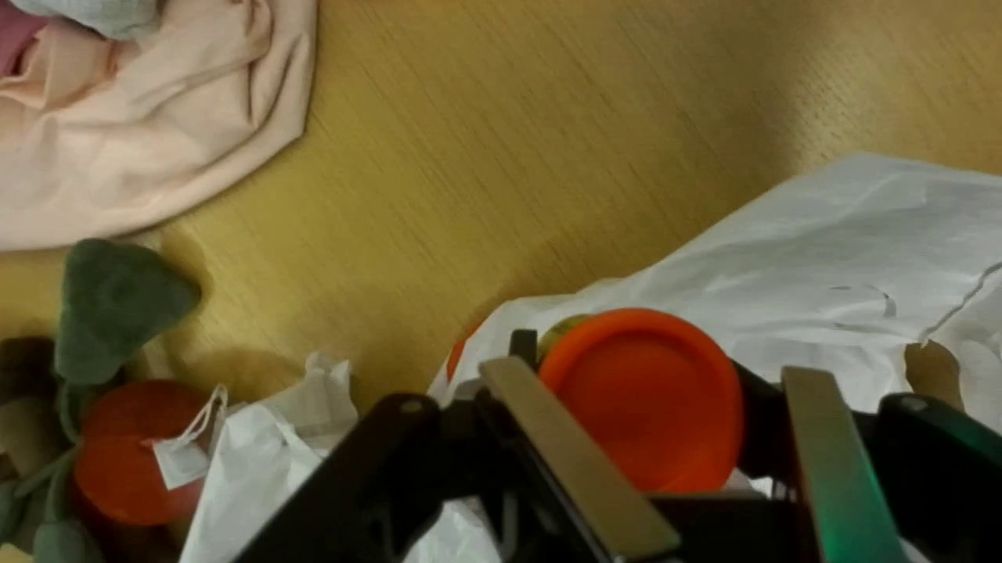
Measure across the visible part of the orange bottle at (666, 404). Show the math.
True size ≈ 4.7 cm
Endpoints: (587, 315), (728, 475)
Size in the image = √((728 - 587)² + (475 - 315)²) = 213 px
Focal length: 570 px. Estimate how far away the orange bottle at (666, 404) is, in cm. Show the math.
Distance from the camera = focal length · true size / size in the image = 570 · 4.7 / 213 = 12.6 cm
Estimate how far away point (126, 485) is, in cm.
28.5
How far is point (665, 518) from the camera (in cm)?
8.2
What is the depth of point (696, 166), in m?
0.283
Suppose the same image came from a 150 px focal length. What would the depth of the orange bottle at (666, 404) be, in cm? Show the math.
Distance from the camera = focal length · true size / size in the image = 150 · 4.7 / 213 = 3.3 cm
